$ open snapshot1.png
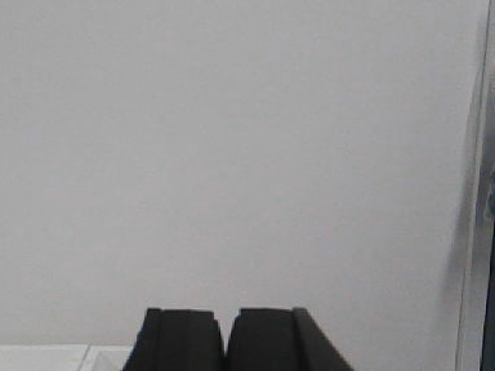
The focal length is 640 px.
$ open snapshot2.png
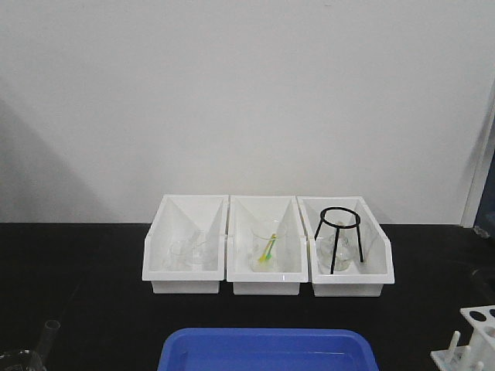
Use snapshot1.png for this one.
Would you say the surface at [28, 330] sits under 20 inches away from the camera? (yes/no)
No.
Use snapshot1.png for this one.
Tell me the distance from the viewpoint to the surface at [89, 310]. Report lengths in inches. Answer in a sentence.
The range from the camera to the surface at [89, 310] is 31.2 inches.
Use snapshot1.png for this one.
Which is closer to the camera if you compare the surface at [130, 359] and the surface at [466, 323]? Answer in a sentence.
Between the surface at [130, 359] and the surface at [466, 323], the one closer to the camera is the surface at [130, 359].
